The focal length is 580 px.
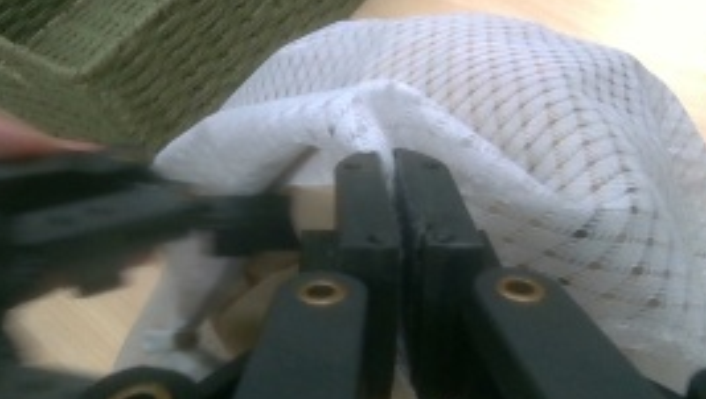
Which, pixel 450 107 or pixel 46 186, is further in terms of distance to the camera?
pixel 46 186

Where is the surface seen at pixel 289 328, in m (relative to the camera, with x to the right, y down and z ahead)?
(-0.007, 0.014, 0.065)

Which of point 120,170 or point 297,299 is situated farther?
point 120,170

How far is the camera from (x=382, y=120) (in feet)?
0.419

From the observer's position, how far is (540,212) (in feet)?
0.365

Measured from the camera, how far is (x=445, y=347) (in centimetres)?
8.0

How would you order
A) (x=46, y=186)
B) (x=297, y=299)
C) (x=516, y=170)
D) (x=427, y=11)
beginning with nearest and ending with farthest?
(x=297, y=299)
(x=516, y=170)
(x=46, y=186)
(x=427, y=11)

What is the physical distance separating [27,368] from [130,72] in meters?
0.208

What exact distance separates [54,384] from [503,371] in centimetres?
11.2

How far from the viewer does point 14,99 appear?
41.0 centimetres

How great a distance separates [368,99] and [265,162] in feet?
0.134

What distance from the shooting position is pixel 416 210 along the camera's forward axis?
3.36 inches

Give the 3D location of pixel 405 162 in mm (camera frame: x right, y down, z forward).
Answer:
(9, -7, 100)

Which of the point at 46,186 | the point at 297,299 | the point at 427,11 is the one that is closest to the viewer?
the point at 297,299

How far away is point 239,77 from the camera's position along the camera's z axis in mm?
380

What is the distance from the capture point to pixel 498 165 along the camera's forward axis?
4.51 inches

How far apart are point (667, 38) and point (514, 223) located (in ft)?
1.150

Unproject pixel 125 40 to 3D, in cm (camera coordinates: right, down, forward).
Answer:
(-12.0, -8.4, 29.4)

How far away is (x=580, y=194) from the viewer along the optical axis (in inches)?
4.23

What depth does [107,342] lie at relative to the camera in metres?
0.335

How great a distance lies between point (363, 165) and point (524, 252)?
40 mm

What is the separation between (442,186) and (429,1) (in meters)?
0.396
